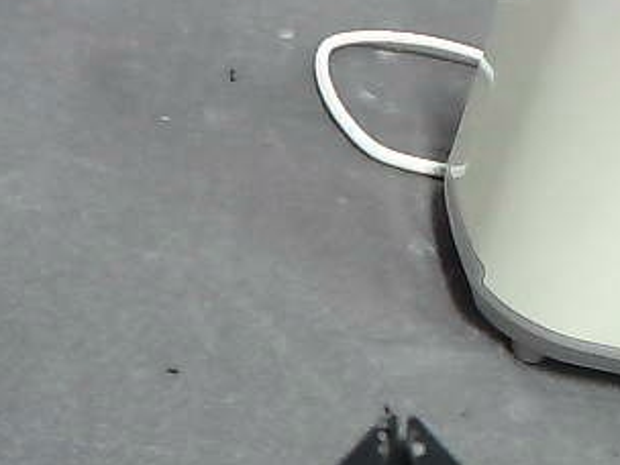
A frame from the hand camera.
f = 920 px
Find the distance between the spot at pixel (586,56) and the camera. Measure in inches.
around 11.6 in
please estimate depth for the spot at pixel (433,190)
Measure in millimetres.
around 460 mm
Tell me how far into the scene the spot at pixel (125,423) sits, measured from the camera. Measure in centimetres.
around 29.5 cm
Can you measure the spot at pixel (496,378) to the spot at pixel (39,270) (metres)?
around 0.174 m
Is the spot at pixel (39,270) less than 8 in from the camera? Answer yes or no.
no
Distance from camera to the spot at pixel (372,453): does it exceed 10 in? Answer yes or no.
no
